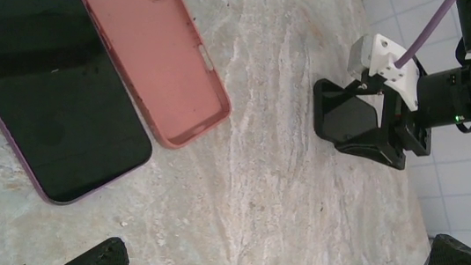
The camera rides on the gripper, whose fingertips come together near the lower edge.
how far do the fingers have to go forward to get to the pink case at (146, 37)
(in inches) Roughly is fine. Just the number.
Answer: 7
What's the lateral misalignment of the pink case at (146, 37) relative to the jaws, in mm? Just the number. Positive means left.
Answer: +96
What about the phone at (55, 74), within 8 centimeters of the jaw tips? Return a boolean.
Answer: false
